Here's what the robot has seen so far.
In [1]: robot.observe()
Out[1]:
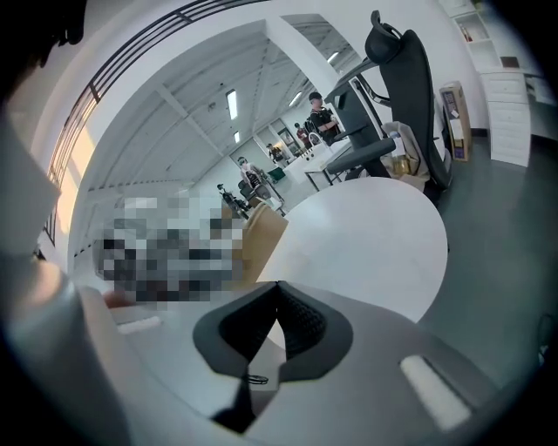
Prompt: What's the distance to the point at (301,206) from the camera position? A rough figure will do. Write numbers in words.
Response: five hundred nineteen millimetres

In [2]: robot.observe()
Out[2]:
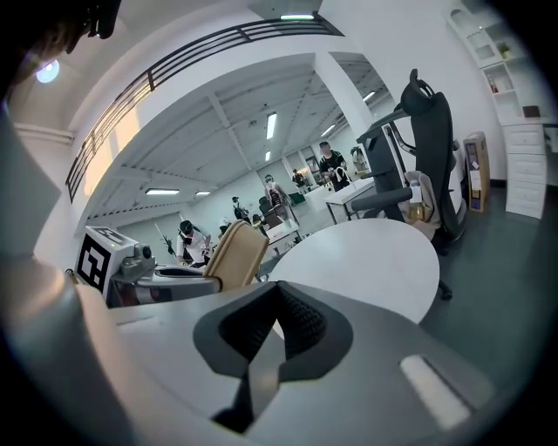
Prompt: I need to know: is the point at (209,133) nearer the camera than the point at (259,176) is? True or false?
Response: true

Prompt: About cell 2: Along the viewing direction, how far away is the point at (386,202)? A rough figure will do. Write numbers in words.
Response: four hundred millimetres

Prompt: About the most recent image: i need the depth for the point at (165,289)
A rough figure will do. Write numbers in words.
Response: one hundred ten millimetres

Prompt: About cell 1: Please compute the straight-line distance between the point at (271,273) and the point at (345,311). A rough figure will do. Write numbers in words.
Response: two hundred eighteen millimetres

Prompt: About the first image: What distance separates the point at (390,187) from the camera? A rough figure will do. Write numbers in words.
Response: two hundred seventy-three millimetres

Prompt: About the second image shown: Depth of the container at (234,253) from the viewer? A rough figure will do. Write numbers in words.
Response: one hundred seventy-nine millimetres

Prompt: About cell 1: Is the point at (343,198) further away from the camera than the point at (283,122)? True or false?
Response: false

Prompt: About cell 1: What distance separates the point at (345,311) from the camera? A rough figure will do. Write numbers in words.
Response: one hundred fifty-seven millimetres

